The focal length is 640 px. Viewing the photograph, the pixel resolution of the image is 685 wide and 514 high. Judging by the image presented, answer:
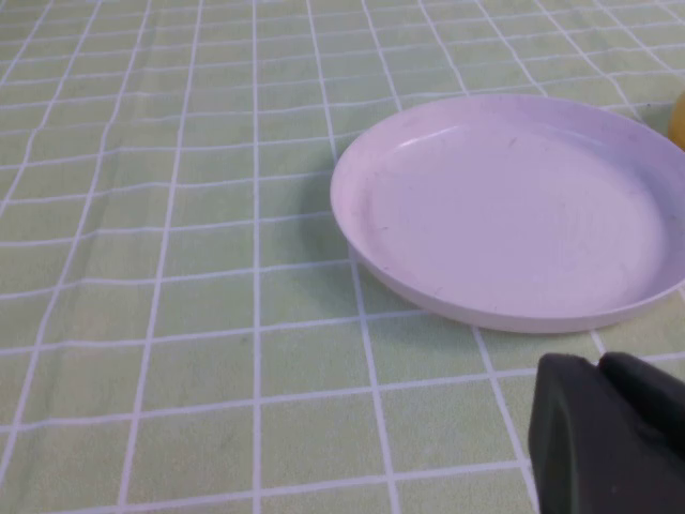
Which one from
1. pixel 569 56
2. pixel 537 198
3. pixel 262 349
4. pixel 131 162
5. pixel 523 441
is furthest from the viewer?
pixel 569 56

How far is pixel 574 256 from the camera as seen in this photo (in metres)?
0.312

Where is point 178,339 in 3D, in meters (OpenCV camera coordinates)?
(-0.072, 0.033, 0.291)

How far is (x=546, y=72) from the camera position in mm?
457

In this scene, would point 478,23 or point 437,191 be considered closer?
point 437,191

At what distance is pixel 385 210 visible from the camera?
0.346 metres

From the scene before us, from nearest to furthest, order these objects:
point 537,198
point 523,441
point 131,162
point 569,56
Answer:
point 523,441, point 537,198, point 131,162, point 569,56

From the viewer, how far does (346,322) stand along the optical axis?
11.50 inches

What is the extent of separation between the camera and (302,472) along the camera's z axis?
0.238 meters

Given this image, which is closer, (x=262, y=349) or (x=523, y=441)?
(x=523, y=441)

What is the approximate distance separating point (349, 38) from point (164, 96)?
6.23 inches

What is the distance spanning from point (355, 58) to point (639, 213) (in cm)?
25.1

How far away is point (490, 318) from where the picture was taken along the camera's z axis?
0.269 m

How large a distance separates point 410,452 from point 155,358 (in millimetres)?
119

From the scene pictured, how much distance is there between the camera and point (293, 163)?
39.2 centimetres

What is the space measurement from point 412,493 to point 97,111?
0.351 m

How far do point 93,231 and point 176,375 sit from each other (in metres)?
0.120

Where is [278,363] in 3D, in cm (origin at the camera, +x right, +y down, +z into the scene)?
(-2.6, 4.2, 27.7)

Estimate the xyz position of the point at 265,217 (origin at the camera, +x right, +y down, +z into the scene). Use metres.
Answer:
(-0.040, -0.026, 0.354)

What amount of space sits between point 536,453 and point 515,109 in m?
0.319

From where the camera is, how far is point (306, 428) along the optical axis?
0.826 feet

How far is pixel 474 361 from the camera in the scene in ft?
0.887

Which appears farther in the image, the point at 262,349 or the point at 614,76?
the point at 614,76
